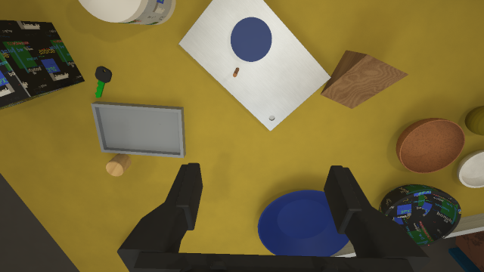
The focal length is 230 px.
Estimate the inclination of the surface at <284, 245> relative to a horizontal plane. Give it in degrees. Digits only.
35
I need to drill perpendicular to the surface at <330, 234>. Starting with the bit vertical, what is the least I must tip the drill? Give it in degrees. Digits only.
30
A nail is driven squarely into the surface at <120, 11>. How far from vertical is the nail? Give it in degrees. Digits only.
54
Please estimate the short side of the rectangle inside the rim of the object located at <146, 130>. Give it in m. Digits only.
0.069
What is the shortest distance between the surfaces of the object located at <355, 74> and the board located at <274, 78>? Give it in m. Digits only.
0.004
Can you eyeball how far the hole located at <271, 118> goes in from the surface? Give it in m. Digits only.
0.004
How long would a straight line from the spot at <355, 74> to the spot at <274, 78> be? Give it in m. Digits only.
0.094
